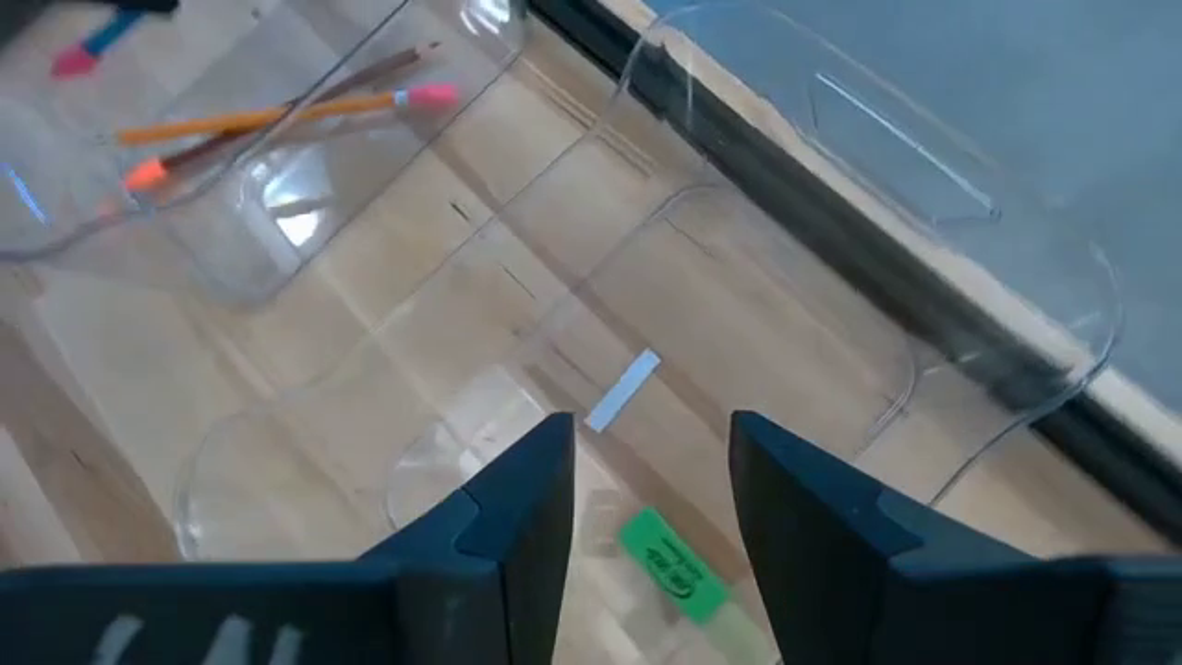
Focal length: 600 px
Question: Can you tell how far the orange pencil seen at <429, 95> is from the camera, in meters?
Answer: 0.329 m

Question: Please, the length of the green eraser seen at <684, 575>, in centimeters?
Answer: 5.0 cm

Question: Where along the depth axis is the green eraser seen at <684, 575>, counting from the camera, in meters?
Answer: 0.252 m

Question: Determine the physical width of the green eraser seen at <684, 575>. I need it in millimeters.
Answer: 20 mm

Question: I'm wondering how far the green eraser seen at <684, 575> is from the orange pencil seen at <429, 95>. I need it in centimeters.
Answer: 27.9 cm

